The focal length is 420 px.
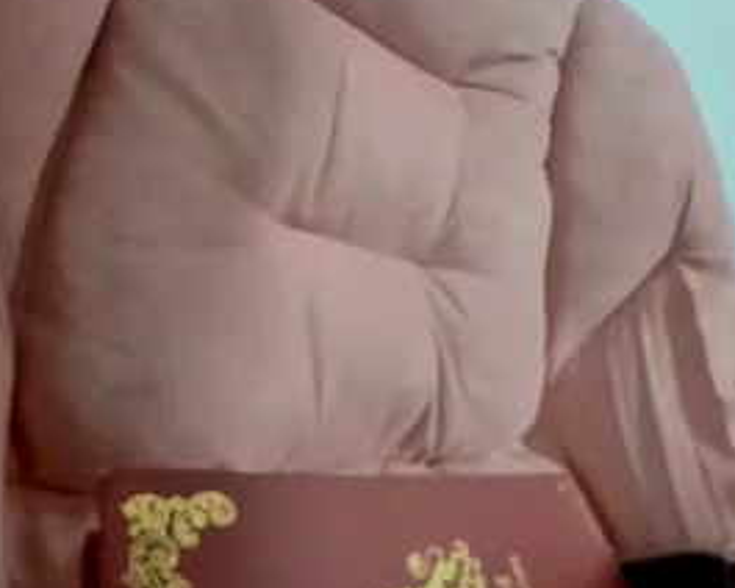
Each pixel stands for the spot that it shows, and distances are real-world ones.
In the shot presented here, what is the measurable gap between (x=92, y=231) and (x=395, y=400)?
17.7 cm

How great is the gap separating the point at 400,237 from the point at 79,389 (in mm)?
208

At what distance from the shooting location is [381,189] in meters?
0.26

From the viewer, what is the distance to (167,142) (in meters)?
0.16

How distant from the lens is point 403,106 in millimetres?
273

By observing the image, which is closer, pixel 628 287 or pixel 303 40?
pixel 303 40

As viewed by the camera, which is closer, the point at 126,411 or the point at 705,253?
the point at 126,411

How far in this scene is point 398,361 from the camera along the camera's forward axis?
244 mm

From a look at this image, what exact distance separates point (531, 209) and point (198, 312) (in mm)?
263

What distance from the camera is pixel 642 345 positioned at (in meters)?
0.30

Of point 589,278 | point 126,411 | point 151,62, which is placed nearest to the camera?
point 126,411

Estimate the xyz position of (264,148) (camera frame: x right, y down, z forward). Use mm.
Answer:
(-47, -70, 199)

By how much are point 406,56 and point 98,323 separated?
0.26m

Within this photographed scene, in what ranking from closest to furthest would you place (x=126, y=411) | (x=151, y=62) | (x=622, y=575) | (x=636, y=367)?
(x=126, y=411) < (x=151, y=62) < (x=622, y=575) < (x=636, y=367)

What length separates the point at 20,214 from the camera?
0.12m

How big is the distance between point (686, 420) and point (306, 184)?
29.2 cm

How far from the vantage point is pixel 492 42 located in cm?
30.0

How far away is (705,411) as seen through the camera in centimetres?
24.5

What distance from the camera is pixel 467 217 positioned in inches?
11.68

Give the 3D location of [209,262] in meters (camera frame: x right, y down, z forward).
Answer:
(-0.065, -0.015, 0.173)

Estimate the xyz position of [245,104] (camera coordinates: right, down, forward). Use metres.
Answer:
(-0.053, -0.088, 0.188)

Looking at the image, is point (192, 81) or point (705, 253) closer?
point (192, 81)

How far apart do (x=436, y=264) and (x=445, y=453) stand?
13.2 cm
